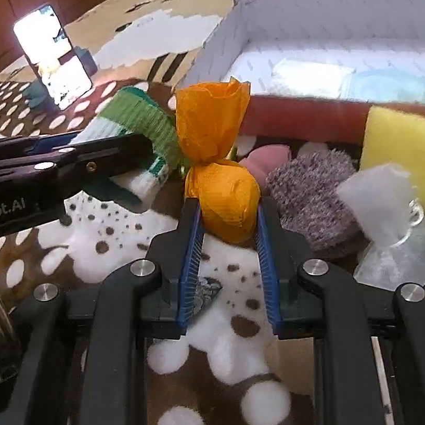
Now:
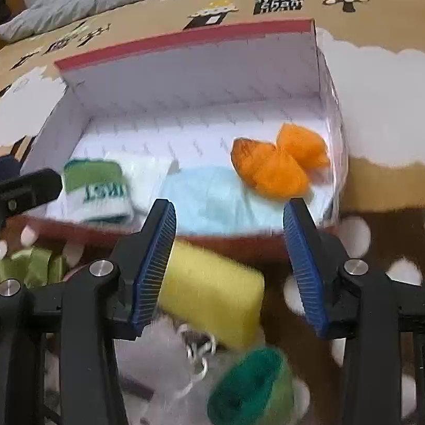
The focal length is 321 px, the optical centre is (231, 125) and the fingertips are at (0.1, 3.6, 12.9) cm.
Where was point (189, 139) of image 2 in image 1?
[359, 58]
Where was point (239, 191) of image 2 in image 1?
[423, 86]
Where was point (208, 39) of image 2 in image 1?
out of view
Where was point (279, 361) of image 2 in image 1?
out of view
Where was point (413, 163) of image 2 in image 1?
out of view
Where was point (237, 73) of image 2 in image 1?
[401, 10]
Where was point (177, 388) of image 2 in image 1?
[396, 236]
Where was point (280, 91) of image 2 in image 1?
out of view
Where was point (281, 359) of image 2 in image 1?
out of view
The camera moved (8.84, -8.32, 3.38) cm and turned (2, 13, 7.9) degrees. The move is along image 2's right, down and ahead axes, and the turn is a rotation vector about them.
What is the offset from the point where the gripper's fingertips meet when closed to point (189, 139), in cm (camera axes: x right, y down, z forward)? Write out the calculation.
Same point in image 1: (359, 58)
Lens distortion: too large to triangulate
Estimated depth ~ 30.0 cm
Right of the camera = (x - centre x) * depth / focal length = (189 - 231) * 30.0 / 321 = -3.9 cm
Down from the camera = (y - centre y) * depth / focal length = (139 - 125) * 30.0 / 321 = 1.3 cm
From the fingertips = (right, down, depth) - fingertips = (-3.9, 1.3, 30.0) - (0.1, 3.6, 12.9) = (-4.0, -2.3, 17.1) cm
Between the fingers? no
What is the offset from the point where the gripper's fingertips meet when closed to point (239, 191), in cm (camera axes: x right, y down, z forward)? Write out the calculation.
Same point in image 1: (423, 86)
Lens distortion: too large to triangulate
Estimated depth ~ 21.4 cm
Right of the camera = (x - centre x) * depth / focal length = (239 - 231) * 21.4 / 321 = 0.5 cm
Down from the camera = (y - centre y) * depth / focal length = (191 - 125) * 21.4 / 321 = 4.4 cm
From the fingertips = (right, down, depth) - fingertips = (0.5, 4.4, 21.4) - (0.1, 3.6, 12.9) = (0.4, 0.8, 8.5) cm
Between the fingers? no
